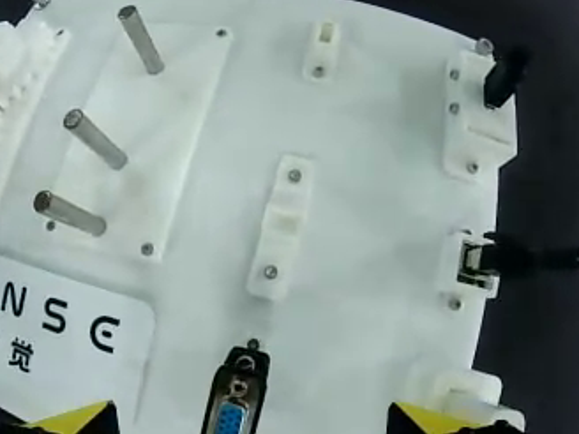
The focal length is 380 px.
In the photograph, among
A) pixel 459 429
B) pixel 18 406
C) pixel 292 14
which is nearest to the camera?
pixel 459 429

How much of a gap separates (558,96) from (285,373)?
0.233 metres

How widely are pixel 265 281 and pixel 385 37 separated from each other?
13.9cm

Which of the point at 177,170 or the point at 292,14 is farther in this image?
the point at 292,14

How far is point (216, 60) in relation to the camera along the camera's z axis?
0.164 m

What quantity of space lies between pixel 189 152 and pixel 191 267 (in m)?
0.049

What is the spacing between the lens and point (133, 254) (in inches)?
5.53

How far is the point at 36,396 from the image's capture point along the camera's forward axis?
12.8cm

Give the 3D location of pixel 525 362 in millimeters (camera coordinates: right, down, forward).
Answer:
(119, 66, 149)

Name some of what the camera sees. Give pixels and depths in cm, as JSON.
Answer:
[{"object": "multi-pin connector", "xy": [230, 415], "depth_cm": 9.0}, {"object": "board", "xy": [360, 149], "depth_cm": 16.0}, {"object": "small connector", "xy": [473, 254], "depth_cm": 12.6}, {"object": "black plug", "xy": [500, 78], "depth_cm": 13.0}]

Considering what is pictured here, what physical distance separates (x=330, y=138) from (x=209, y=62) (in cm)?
6.7

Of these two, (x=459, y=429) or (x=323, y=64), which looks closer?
(x=459, y=429)

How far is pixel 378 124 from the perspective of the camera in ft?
0.536

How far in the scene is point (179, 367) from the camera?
5.36 inches

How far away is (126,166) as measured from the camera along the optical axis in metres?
0.149

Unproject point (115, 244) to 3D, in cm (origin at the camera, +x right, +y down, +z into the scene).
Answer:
(-7.1, 0.9, 14.1)

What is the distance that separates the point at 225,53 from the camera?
0.165 meters

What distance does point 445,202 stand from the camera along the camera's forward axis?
155 millimetres
